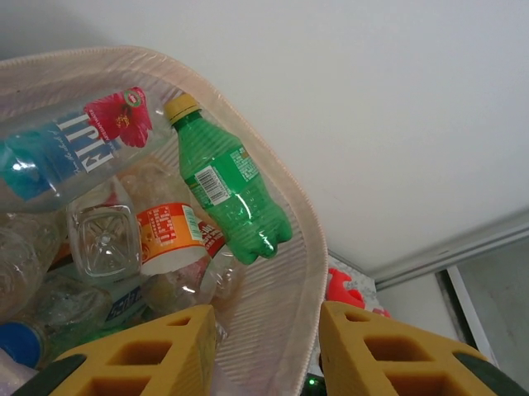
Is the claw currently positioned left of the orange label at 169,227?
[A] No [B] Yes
A
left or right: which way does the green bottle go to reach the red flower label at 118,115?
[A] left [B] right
A
